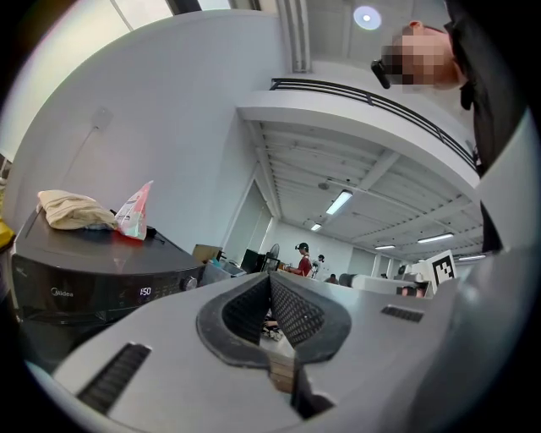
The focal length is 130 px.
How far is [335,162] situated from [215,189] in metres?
1.88

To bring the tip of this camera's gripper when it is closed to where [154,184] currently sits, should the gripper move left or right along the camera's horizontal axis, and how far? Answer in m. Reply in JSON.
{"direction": "left", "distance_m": 0.875}

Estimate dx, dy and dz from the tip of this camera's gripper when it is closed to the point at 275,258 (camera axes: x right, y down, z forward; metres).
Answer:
(0.170, 1.145, 3.060)

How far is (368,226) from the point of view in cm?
350.9

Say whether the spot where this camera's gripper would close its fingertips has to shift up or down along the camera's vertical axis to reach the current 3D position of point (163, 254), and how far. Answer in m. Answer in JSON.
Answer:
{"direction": "down", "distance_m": 0.104}

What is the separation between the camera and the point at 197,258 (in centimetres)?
144.4

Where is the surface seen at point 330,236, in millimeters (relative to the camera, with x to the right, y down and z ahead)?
(2386, 938, 4575)

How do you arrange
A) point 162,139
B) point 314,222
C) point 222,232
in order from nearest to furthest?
point 162,139, point 222,232, point 314,222

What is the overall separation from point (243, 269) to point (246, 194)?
1.68 m

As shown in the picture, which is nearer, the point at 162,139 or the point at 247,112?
the point at 162,139

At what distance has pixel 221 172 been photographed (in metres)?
1.47

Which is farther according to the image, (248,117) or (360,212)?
(360,212)

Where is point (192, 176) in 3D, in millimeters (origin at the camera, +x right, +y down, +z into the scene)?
(-732, -346, 1098)

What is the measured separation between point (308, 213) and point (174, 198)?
411.9 cm

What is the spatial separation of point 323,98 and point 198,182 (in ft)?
5.44

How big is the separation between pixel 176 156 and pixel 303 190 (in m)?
2.83

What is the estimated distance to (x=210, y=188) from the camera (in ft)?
4.54

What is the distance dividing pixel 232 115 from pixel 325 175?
6.190ft

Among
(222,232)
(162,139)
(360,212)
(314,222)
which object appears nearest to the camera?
(162,139)

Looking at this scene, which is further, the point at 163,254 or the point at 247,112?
the point at 247,112

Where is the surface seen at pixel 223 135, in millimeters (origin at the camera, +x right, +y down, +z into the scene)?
(-510, -874, 1283)

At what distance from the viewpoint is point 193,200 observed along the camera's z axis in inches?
47.23

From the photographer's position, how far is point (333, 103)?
3.385 feet

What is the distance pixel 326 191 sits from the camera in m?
2.77

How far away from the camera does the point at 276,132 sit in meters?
1.75

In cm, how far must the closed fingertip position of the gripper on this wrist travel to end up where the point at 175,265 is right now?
41.4

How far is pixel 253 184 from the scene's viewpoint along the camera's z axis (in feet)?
9.02
